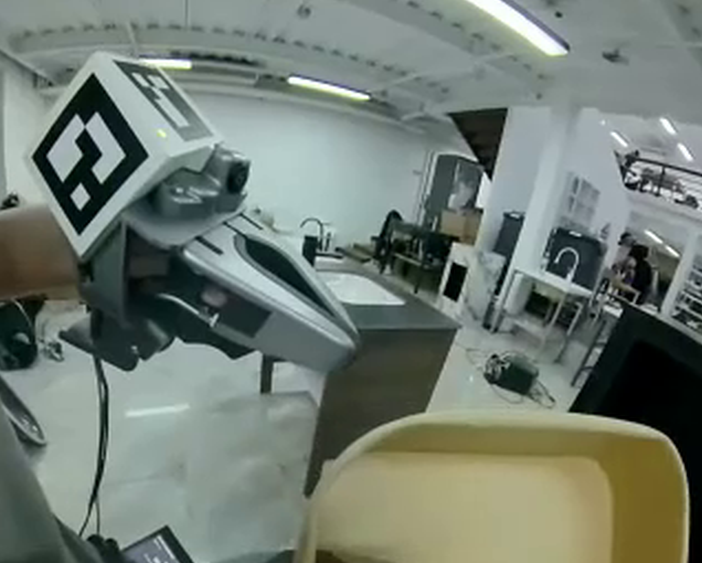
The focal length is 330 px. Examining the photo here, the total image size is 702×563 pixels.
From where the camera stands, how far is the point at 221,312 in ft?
0.501

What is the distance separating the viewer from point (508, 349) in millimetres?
3241

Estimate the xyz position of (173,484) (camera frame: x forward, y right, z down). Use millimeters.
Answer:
(1044, -711, 779)

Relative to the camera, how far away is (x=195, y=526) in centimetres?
89.6

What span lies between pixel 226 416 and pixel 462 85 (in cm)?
466.9

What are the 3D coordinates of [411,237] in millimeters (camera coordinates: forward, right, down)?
(4886, 851, -632)

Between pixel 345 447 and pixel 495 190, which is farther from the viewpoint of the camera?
pixel 495 190

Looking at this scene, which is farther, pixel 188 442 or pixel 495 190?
pixel 495 190

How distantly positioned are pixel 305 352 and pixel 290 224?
523.8cm

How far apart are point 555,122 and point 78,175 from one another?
4.213 meters

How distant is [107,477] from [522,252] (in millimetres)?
3940

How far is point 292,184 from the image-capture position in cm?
509.5

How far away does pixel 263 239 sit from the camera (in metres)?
0.196

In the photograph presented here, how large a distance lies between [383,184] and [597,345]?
3.836 metres

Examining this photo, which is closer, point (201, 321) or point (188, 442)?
point (201, 321)

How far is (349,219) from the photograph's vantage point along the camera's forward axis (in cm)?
550.9

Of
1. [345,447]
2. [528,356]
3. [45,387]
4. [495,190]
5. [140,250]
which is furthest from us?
[495,190]

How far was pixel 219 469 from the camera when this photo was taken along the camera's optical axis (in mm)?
1179

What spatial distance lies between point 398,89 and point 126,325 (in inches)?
205.05

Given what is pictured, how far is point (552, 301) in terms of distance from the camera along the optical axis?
3234 mm

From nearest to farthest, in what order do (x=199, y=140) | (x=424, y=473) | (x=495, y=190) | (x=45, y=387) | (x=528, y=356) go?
(x=424, y=473) → (x=199, y=140) → (x=45, y=387) → (x=528, y=356) → (x=495, y=190)

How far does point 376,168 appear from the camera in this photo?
543.3 cm

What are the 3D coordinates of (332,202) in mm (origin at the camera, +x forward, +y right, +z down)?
(5341, -278, -1234)
